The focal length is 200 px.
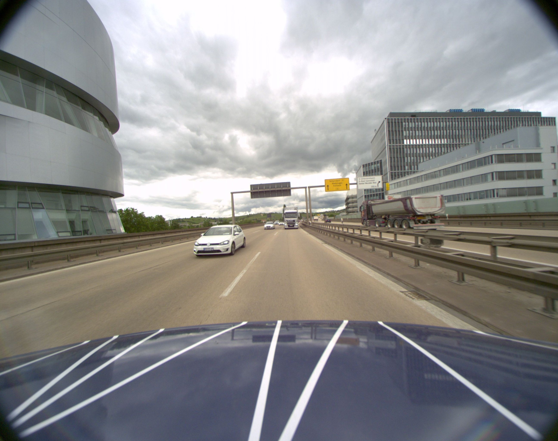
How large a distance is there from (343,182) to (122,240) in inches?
1334

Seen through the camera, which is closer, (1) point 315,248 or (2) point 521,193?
(1) point 315,248

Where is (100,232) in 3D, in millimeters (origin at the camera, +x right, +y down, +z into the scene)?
(-27365, 1479, 29797)

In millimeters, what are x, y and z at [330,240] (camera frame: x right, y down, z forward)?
(3611, 1264, 13904)

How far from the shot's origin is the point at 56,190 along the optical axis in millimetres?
25455

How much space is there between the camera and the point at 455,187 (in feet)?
165

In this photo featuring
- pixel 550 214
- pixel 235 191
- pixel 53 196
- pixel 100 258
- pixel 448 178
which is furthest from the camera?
pixel 448 178

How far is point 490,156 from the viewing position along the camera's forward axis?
42.5m

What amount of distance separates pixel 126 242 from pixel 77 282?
8055mm

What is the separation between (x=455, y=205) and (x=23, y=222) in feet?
138

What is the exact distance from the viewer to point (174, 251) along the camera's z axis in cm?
1217

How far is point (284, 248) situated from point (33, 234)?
101 feet

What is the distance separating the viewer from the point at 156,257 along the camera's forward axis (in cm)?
1037

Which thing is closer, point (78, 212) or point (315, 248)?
point (315, 248)

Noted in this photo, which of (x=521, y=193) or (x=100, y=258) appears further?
(x=521, y=193)

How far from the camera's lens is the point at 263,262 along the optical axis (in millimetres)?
7952

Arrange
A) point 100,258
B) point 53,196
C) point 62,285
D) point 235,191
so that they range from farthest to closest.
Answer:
point 235,191, point 53,196, point 100,258, point 62,285

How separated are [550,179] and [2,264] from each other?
7928cm

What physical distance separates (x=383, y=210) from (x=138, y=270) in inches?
836

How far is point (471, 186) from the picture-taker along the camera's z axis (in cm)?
4656

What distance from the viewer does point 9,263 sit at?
263 inches

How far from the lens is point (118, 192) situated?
3439 cm

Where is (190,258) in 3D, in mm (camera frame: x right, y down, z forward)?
(-4343, 1752, 9489)
